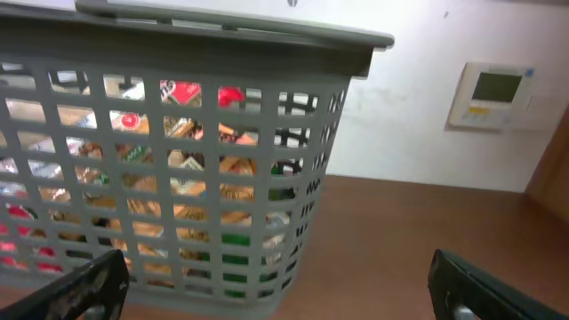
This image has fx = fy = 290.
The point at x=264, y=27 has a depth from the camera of 14 centimetres.
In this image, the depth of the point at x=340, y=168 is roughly 64 centimetres.
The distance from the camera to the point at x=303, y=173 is 21 centimetres.
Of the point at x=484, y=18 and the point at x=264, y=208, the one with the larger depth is the point at x=484, y=18.
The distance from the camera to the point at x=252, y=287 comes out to 26 centimetres.
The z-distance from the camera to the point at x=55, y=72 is 18 centimetres.
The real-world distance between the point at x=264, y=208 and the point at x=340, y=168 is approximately 44 centimetres.
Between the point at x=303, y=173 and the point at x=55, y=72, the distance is 17 centimetres.
